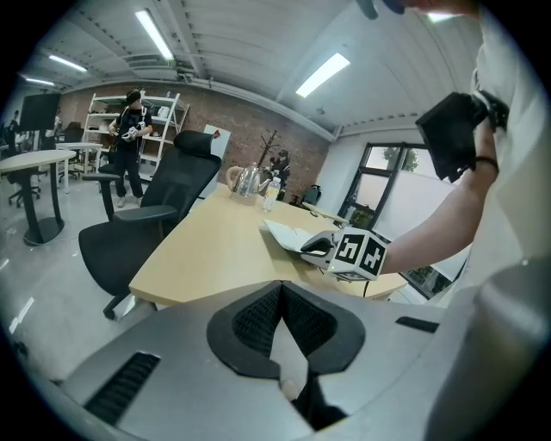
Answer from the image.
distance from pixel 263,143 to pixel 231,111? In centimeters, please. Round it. They're about 116 cm apart.
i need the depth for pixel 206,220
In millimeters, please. I'd estimate 393 mm.
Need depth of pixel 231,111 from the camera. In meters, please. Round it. 2.54 m.
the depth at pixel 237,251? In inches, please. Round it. Around 13 in.
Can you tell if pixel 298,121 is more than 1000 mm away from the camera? Yes
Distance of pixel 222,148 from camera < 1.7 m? No
